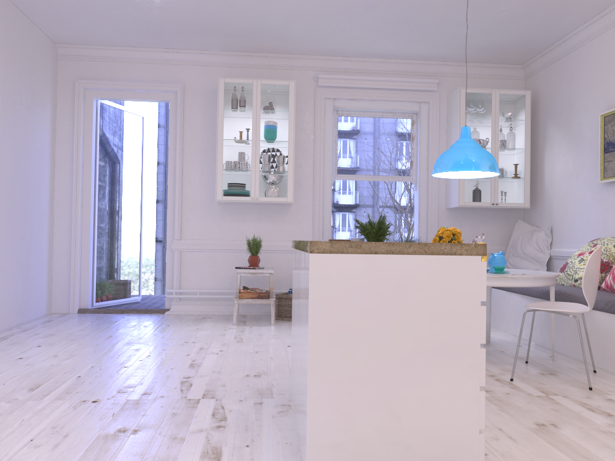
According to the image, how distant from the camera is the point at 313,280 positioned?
1959mm

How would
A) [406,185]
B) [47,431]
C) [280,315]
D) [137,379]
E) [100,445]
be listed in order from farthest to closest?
1. [406,185]
2. [280,315]
3. [137,379]
4. [47,431]
5. [100,445]

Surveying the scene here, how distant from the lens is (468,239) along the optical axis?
640cm

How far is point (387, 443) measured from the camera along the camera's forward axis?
197cm

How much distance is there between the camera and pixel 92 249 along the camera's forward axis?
20.3 ft

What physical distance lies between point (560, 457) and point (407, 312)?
0.90 m

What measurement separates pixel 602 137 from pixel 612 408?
291 cm

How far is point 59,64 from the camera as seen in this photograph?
6.04 metres

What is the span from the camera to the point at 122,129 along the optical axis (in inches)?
265

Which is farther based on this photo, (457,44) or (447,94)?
(447,94)

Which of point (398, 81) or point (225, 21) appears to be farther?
point (398, 81)

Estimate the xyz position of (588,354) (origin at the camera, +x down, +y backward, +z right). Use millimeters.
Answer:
(885, -3893, 2000)

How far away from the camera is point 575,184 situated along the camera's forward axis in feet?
17.8

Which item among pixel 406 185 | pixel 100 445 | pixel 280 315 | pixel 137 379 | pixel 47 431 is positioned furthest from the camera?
pixel 406 185

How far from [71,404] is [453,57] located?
527 centimetres

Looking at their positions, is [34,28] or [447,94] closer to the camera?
[34,28]

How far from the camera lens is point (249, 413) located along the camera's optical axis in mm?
2667

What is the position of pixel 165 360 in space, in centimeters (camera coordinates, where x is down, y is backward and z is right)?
(89, -378, -97)

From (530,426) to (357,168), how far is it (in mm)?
4279

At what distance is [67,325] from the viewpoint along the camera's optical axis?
5175 mm

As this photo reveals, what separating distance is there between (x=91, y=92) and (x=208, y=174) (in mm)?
1579

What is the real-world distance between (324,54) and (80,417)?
4.76 metres

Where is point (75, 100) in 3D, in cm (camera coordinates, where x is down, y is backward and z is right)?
(-142, -600, -253)
